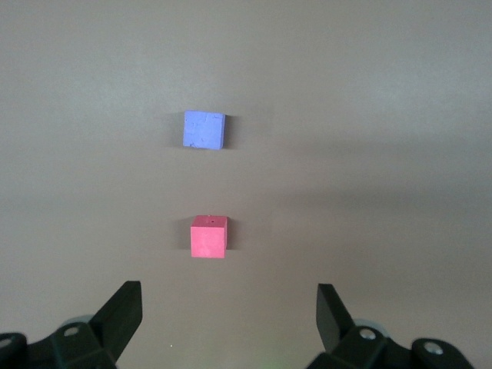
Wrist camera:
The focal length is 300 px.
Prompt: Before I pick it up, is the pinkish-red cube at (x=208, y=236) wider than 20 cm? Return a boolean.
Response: False

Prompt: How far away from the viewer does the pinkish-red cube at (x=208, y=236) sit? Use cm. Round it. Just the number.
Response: 53

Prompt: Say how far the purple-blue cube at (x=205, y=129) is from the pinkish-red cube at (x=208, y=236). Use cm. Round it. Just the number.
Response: 19

